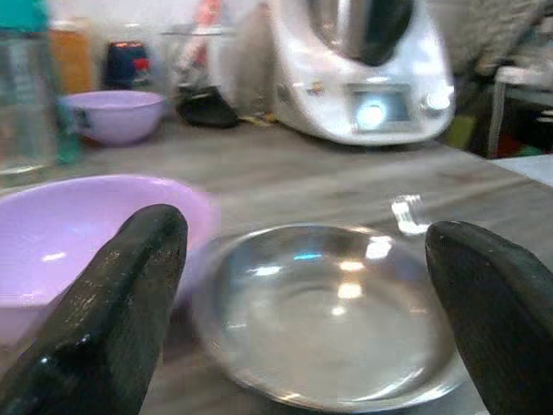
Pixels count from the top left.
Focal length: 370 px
<question>What's the distance to the spot at (139, 278) from the camera position?</question>
<answer>2.7 inches.</answer>
<question>Estimate depth: the spot at (242, 305).</question>
<answer>8.6 inches.</answer>
<question>How far does the camera sit from the spot at (357, 5)?</question>
<answer>20.7 inches.</answer>
<question>Has the spot at (382, 304) got more than 7 inches of space between it and the camera?</question>
<answer>Yes.</answer>
